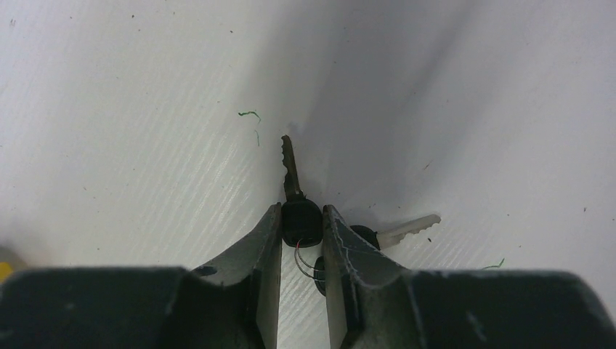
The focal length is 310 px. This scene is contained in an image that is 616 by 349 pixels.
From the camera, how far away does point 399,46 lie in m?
0.14

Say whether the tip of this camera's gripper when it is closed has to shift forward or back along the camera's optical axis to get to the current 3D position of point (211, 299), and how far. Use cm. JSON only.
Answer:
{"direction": "back", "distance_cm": 10.7}

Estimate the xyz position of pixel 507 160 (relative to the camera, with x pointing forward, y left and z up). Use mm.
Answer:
(141, -91, 7)

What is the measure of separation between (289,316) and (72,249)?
0.12m

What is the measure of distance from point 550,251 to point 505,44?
0.10 metres

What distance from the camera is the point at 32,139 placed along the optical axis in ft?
0.53

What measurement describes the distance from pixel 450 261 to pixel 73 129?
0.658ft

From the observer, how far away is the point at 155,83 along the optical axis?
5.94 inches

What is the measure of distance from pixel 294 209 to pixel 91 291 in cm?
11.5

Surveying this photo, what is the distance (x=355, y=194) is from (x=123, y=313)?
0.13 m

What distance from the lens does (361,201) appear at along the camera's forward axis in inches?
5.96

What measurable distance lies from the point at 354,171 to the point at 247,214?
57 millimetres

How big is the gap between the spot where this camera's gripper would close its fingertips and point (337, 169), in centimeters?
2.5

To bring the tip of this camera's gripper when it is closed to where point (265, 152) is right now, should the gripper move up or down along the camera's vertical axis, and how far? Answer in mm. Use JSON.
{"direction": "up", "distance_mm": 28}

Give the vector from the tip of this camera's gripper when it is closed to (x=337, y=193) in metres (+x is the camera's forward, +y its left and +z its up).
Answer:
(0.002, -0.017, 0.008)

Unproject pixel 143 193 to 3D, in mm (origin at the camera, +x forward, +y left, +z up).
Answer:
(162, 84, -9)

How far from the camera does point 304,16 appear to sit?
0.456ft

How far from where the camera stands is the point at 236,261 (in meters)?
0.08

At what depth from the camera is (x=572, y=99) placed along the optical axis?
13.4 cm

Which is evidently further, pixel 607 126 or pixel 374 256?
pixel 607 126

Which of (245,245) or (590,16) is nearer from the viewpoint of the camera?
(245,245)

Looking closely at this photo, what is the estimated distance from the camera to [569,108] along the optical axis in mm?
135

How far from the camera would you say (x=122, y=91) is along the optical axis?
6.03 inches

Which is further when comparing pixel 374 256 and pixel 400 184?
pixel 400 184

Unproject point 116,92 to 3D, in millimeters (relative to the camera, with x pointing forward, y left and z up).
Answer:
(154, 94, 41)
